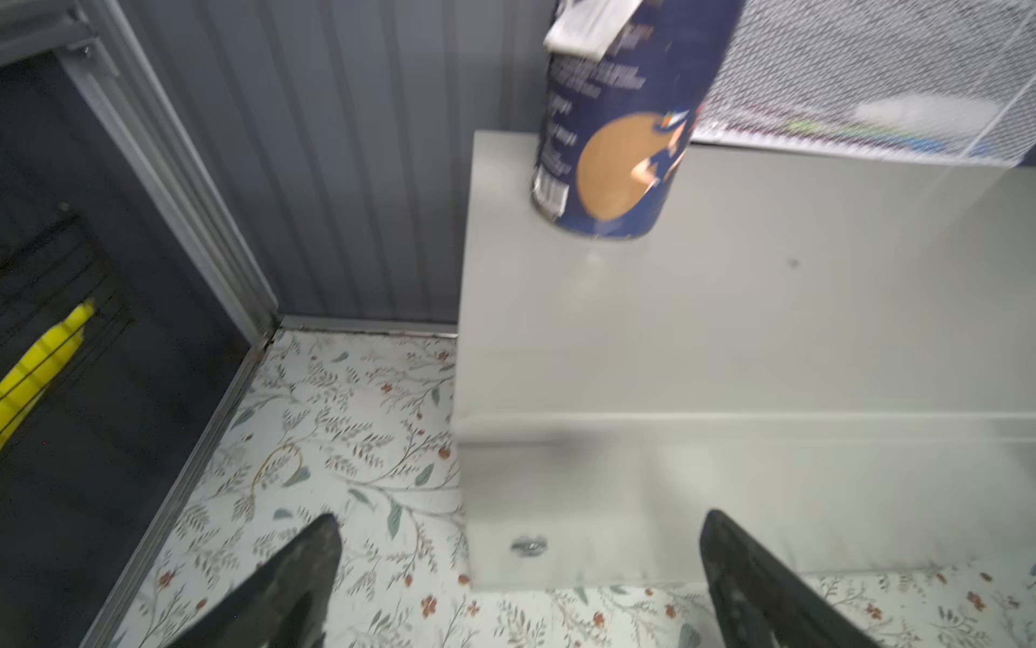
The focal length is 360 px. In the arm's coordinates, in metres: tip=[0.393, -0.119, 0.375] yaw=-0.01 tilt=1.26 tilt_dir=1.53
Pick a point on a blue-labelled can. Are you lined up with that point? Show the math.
Blue-labelled can: at (624, 102)
Spot straight below the gripper: (514, 539)
Error right in the image ~ 0.036 m
Error up in the image ~ 0.120 m
Image right, in the arm's axes = (cos(yaw), sin(yaw)) = (cos(-0.01), sin(-0.01)) = (1.000, -0.010)
Image up, in the arm's axes = (-sin(yaw), cos(yaw)) = (0.010, 1.000)
Move = error right * image right + error up * image up = 0.036 * (1.000, -0.010) + 0.120 * (0.010, 1.000) = (0.037, 0.120) m
New position = tip + move = (0.393, -0.119) + (0.037, 0.120) = (0.430, 0.001) m
Distance to move = sqrt(0.037**2 + 0.120**2) = 0.126 m
Lined up (within 0.02 m)? 0.126 >= 0.02, so no
